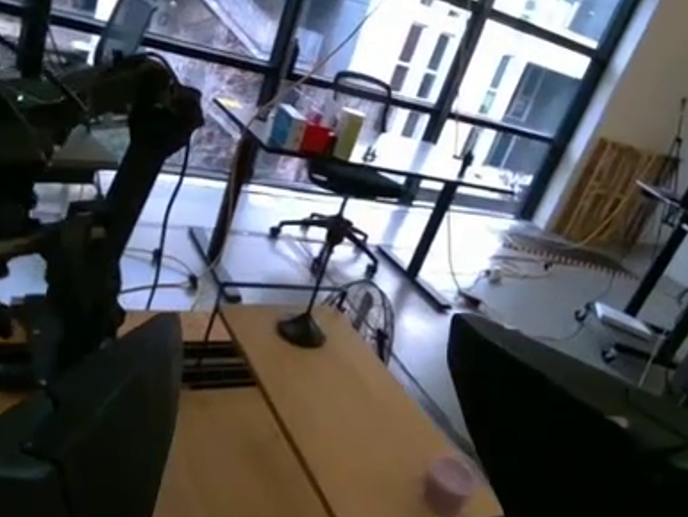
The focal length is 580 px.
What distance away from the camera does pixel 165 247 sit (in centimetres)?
300.5

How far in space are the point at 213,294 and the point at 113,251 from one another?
2.13 meters

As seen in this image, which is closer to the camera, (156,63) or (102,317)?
(156,63)

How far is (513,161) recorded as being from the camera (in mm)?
5561

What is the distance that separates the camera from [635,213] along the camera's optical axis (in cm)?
594.2

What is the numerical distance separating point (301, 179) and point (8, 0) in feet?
7.18

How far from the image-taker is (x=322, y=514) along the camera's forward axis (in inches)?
28.60

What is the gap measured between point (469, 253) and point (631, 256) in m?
2.08

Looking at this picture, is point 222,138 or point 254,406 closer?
point 254,406

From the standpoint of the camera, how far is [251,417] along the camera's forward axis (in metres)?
0.83

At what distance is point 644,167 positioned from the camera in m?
5.72

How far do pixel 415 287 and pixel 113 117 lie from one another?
323.5 centimetres

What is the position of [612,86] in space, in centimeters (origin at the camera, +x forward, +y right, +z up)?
(517.8, 226.7, 147.2)

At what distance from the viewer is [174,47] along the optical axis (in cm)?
352.2

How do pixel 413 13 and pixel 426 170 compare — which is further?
pixel 413 13

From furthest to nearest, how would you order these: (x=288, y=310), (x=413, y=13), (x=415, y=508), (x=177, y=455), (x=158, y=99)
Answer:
(x=413, y=13)
(x=288, y=310)
(x=177, y=455)
(x=158, y=99)
(x=415, y=508)

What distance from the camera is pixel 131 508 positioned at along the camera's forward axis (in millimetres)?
76

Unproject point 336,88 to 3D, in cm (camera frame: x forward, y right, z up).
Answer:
(402.5, -5.7, 118.7)

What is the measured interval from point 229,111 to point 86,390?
9.528ft

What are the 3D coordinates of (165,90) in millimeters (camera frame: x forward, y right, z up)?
(640, -206, 194)

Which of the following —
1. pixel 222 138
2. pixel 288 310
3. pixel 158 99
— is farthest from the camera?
pixel 222 138

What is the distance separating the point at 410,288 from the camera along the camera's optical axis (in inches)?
144.75

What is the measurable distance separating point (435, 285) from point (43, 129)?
3.40 metres
